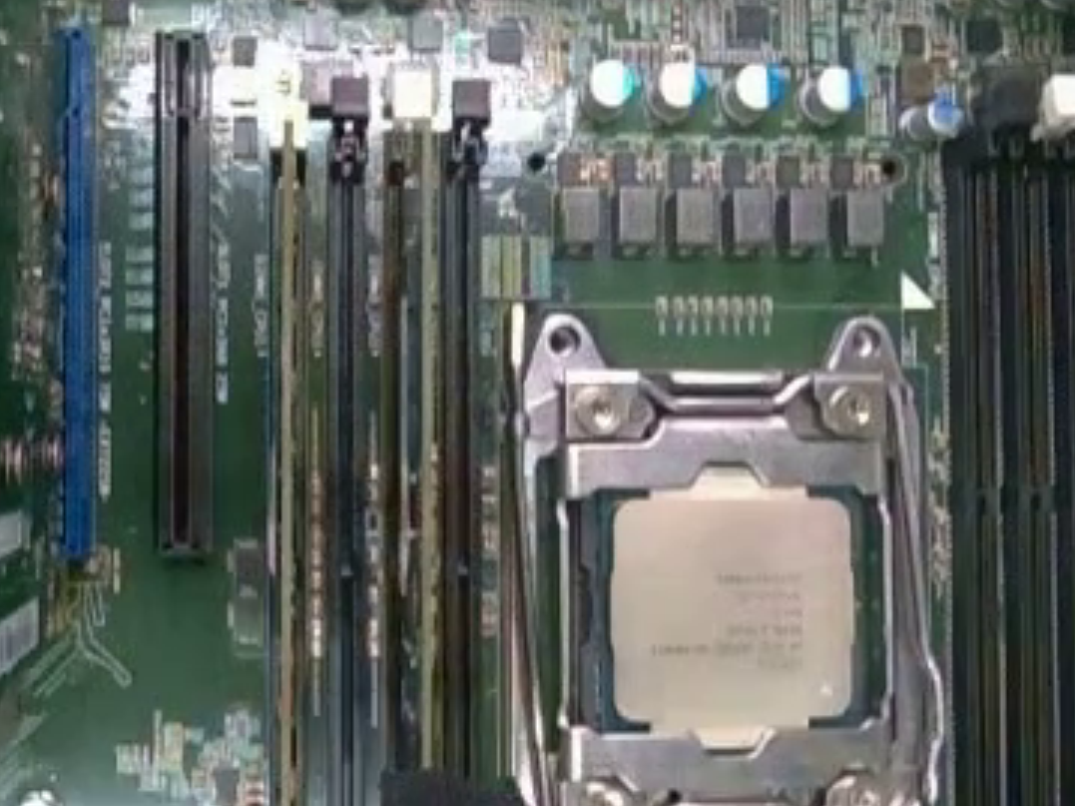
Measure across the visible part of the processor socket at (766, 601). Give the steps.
True size ≈ 7.6 cm
Edges: (507, 598), (926, 603)
Size in the image = √((926 − 507)² + (603 − 598)²) = 419 px
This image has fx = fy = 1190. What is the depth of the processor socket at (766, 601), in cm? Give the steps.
Distance = focal length × true size ÷ size in the image = 1190 × 7.6 ÷ 419 = 21.6 cm
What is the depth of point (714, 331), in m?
0.216
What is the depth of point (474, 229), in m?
0.211
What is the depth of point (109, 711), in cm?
20.7
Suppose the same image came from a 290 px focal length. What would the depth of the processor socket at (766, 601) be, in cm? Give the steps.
Distance = focal length × true size ÷ size in the image = 290 × 7.6 ÷ 419 = 5.3 cm
